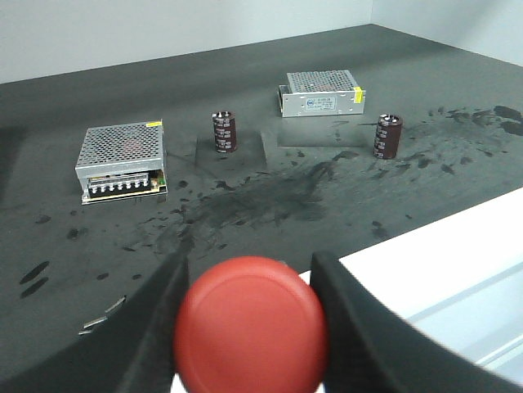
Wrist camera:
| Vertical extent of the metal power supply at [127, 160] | 4.0cm |
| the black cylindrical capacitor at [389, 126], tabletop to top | 5.2cm |
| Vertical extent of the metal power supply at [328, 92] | 4.0cm |
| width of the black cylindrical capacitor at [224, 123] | 2.7cm |
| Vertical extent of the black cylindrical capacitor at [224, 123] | 5.1cm |
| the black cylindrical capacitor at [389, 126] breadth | 2.9cm |
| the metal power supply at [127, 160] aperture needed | 9.9cm |
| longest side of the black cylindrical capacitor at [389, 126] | 5.6cm |
